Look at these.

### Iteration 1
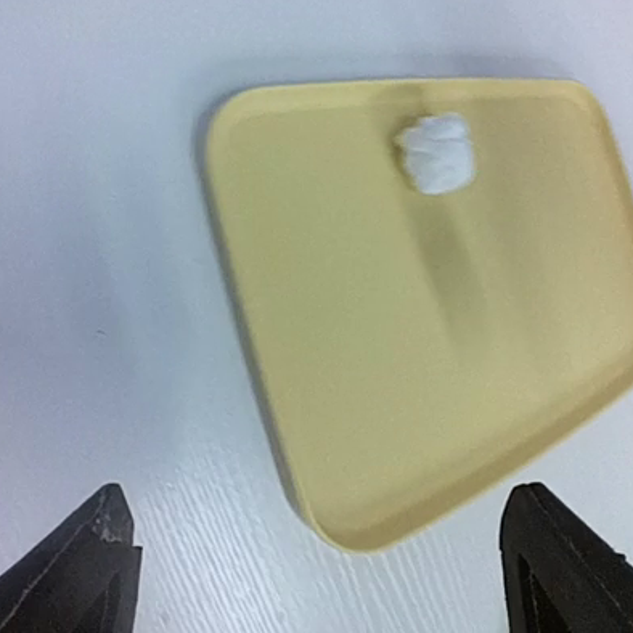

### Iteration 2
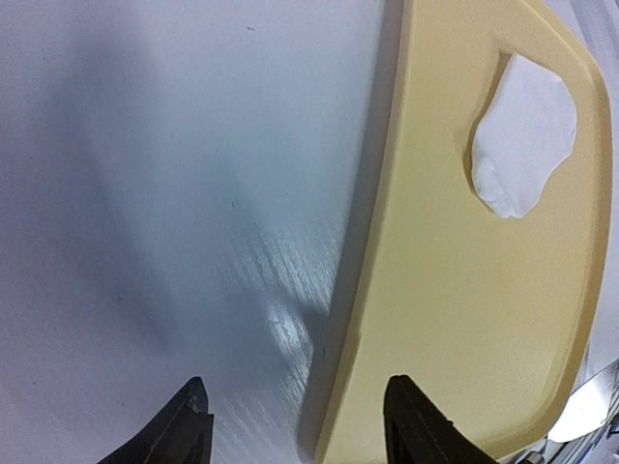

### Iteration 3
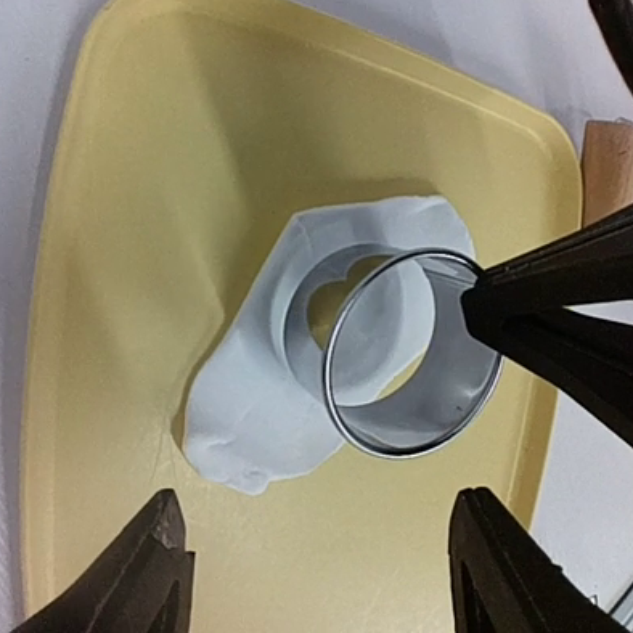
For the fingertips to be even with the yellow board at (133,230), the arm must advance 8.0 cm.
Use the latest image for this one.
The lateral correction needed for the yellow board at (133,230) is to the left.
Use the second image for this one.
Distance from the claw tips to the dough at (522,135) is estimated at 16.4 cm.
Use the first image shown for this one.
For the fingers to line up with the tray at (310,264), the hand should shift 0.9 cm to the left.
